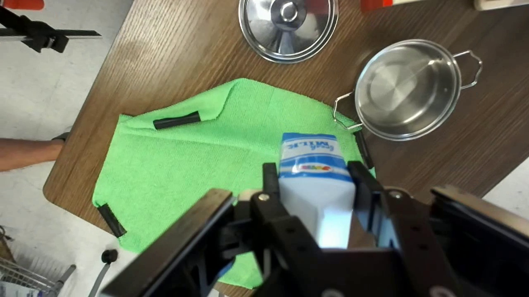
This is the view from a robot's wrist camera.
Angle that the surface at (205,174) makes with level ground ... 0 deg
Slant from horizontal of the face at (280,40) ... 2 deg
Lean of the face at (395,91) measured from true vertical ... 88 deg
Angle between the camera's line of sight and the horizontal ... 69 deg
